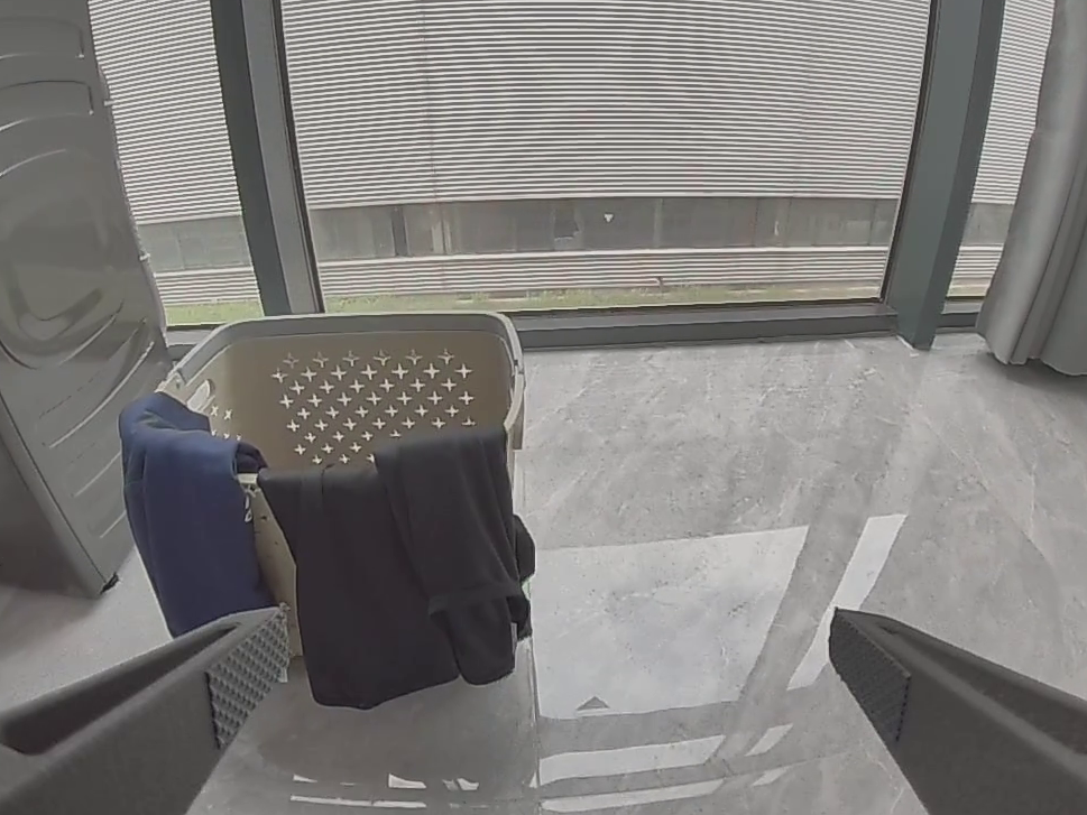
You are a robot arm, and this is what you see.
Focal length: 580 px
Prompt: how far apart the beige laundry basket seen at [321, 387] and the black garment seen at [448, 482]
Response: 34.8 centimeters

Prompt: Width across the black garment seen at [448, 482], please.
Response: 10.5 centimeters

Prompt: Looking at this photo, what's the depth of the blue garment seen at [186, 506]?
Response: 45.1 centimeters

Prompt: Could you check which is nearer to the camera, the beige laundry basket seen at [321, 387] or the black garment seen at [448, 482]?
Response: the black garment

